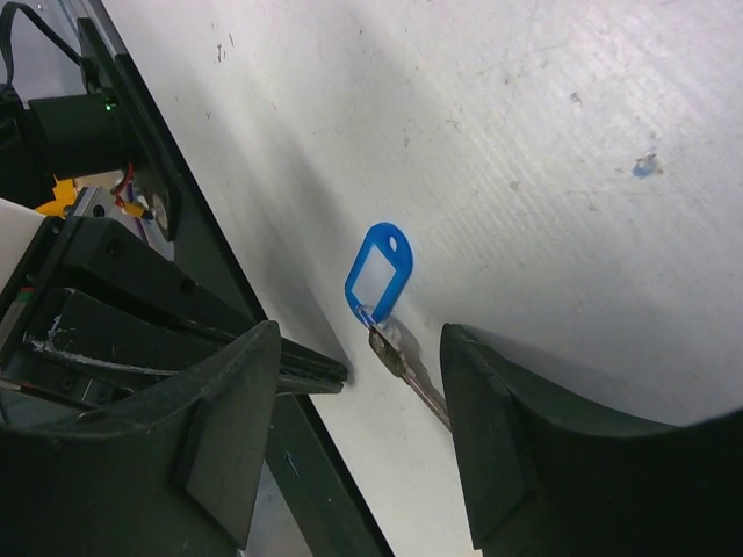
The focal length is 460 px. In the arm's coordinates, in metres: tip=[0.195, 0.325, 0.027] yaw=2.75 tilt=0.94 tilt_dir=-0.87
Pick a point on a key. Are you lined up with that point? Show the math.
Key: at (403, 364)
Where the gripper would land if lowered vertically: (415, 308)
Offset right in the picture ≈ -0.003 m
Offset up in the picture ≈ -0.025 m
Picture right, in the arm's axes = (cos(yaw), sin(yaw)) = (cos(2.75), sin(2.75)) = (-0.924, 0.382)
Picture up, in the arm's axes = (-sin(yaw), cos(yaw)) = (-0.382, -0.924)
Move = offset right × picture right + offset up × picture up = -0.003 × (-0.924, 0.382) + (-0.025) × (-0.382, -0.924) = (0.012, 0.022) m
Target = tip + move = (0.195, 0.325) + (0.012, 0.022) = (0.207, 0.347) m
Length of the move = √(0.012² + 0.022²) = 0.025 m
Lined up (within 0.02 m)? 0.025 ≥ 0.02, so no
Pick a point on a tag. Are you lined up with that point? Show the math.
Tag: at (382, 273)
Where the gripper would land if lowered vertically: (415, 308)
Offset right in the picture ≈ -0.019 m
Offset up in the picture ≈ 0.006 m
Picture right, in the arm's axes = (cos(yaw), sin(yaw)) = (cos(2.75), sin(2.75)) = (-0.924, 0.382)
Picture up, in the arm's axes = (-sin(yaw), cos(yaw)) = (-0.382, -0.924)
Move = offset right × picture right + offset up × picture up = -0.019 × (-0.924, 0.382) + 0.006 × (-0.382, -0.924) = (0.015, -0.013) m
Target = tip + move = (0.195, 0.325) + (0.015, -0.013) = (0.210, 0.312) m
Length of the move = √(0.015² + (-0.013)²) = 0.01985 m
Lined up (within 0.02 m)? 0.01985 < 0.02, so yes
